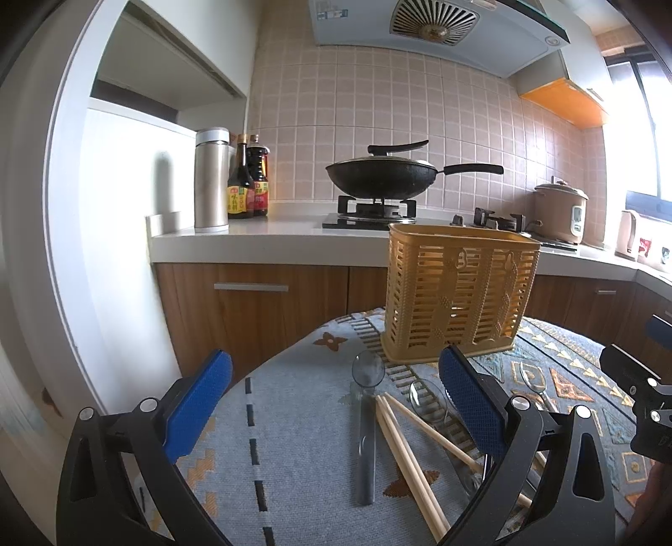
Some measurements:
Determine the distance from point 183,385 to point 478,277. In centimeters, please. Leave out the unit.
26.2
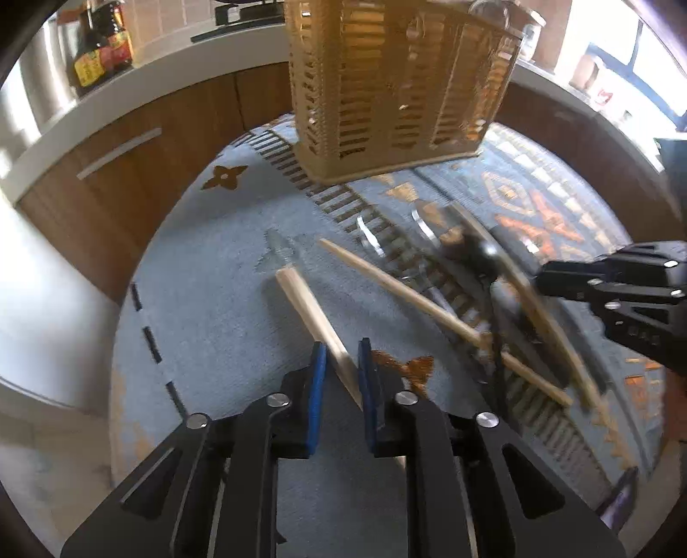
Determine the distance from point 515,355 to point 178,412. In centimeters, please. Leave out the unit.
19.7
